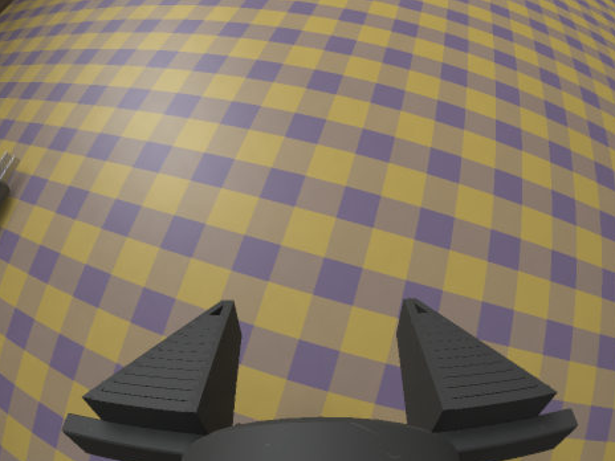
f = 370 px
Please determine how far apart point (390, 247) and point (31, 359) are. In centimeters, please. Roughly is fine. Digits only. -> 19
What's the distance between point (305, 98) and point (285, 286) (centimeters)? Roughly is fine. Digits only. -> 11
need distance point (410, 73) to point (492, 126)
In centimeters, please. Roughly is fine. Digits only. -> 6
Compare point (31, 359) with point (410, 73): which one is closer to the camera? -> point (31, 359)
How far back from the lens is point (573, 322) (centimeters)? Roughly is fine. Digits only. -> 15
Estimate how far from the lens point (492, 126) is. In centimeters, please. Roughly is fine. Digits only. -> 20
